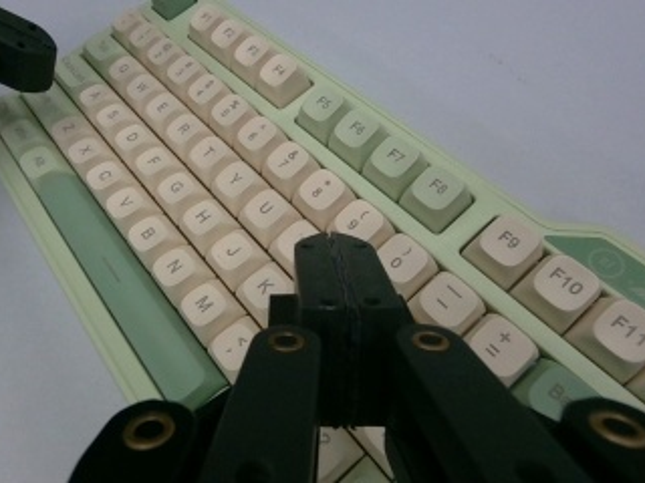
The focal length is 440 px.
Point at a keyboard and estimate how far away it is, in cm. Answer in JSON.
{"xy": [196, 151], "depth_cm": 17.9}
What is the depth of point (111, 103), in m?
0.205
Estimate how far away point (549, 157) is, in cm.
19.2
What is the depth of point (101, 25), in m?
0.289
